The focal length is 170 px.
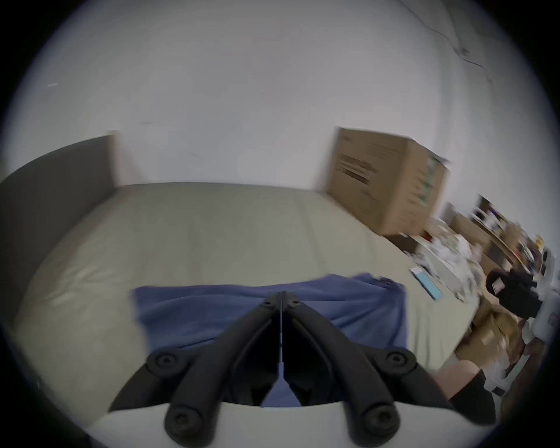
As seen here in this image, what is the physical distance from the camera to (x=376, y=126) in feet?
3.49

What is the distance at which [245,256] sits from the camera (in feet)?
1.52

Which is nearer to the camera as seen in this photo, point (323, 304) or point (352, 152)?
point (323, 304)

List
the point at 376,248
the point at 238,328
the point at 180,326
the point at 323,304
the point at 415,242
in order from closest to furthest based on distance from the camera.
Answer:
the point at 238,328, the point at 180,326, the point at 323,304, the point at 376,248, the point at 415,242

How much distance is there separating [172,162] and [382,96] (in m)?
1.66

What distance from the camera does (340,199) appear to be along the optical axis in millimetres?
1061

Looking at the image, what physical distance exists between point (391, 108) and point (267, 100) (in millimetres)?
1085

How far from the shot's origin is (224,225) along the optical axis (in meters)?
0.59

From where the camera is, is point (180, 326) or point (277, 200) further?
point (277, 200)

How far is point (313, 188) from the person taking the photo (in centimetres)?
122.4

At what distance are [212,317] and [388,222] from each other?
833 millimetres

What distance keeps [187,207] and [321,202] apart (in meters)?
0.75

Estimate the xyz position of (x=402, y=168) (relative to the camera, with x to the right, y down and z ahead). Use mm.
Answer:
(555, -256, 595)

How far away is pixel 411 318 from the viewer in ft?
1.05

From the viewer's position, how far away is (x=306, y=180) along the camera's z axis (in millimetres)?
1174

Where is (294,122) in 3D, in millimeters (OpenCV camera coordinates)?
(92, -661, 937)

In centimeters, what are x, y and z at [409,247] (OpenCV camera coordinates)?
(67.5, 12.1, 68.9)

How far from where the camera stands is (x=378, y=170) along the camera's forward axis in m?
0.73

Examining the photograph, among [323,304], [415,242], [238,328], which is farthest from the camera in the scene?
[415,242]

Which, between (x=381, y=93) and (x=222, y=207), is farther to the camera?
(x=381, y=93)

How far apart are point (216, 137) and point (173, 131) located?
28.0 cm

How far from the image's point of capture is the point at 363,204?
85.6 centimetres

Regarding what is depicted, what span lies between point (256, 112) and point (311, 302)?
39.93 inches
